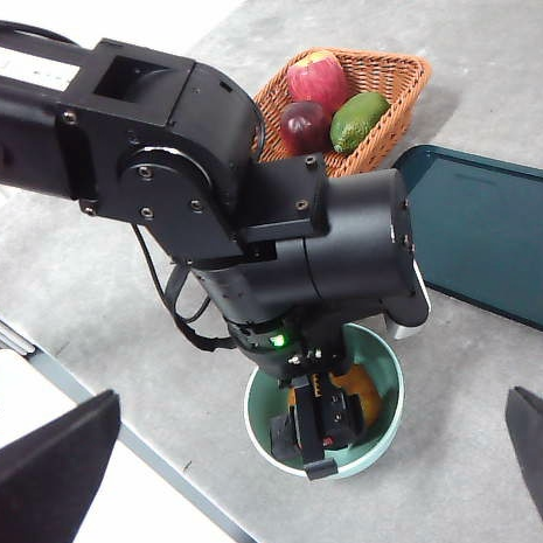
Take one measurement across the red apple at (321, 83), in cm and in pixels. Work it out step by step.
Physical size: about 6.5 cm
Edge pixels: (293, 100), (343, 71)
Apparent size = sqrt((343 - 293)^2 + (100 - 71)^2) = 58 px
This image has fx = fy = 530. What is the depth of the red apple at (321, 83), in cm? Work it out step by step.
Distance = focal length * physical size / apparent size = 530 * 6.5 / 58 = 59.4 cm
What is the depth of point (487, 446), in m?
0.38
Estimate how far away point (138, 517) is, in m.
0.42
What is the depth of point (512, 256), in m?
0.46
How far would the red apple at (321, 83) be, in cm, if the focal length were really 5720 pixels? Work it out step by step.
Distance = focal length * physical size / apparent size = 5720 * 6.5 / 58 = 641.0 cm
